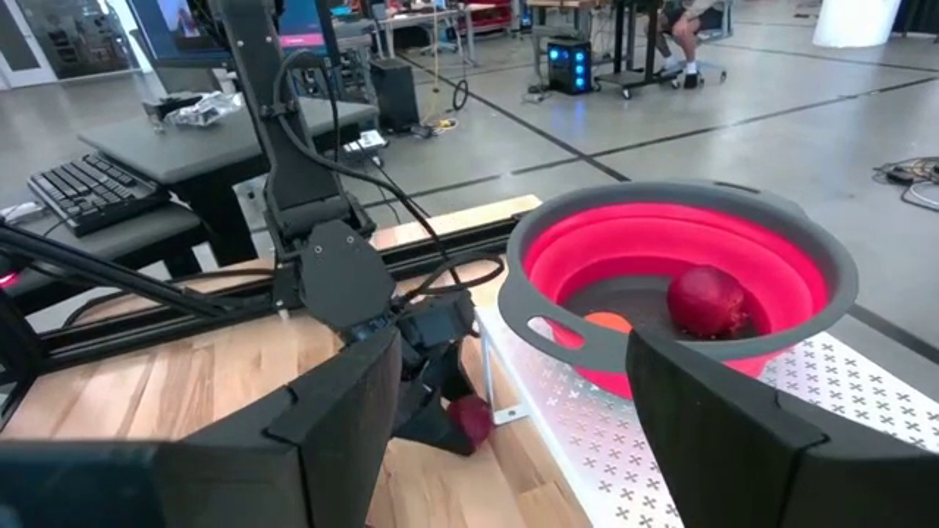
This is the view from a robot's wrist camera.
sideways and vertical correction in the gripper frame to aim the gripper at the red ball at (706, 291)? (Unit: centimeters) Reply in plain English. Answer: The sideways and vertical offset from the gripper's axis to the red ball at (706, 291) is 15.5 cm to the right and 7.9 cm down.
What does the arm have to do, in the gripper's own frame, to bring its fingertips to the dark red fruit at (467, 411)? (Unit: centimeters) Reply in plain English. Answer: The hand-frame displacement from the fingertips to the dark red fruit at (467, 411) is 1.3 cm to the left, 22.8 cm down and 27.0 cm forward.
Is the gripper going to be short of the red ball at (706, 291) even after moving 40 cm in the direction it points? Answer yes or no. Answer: No.
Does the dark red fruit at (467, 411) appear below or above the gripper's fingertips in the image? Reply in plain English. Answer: In the image, the dark red fruit at (467, 411) is below the gripper's fingertips.
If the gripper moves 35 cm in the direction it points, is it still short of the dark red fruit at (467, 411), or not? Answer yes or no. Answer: No.
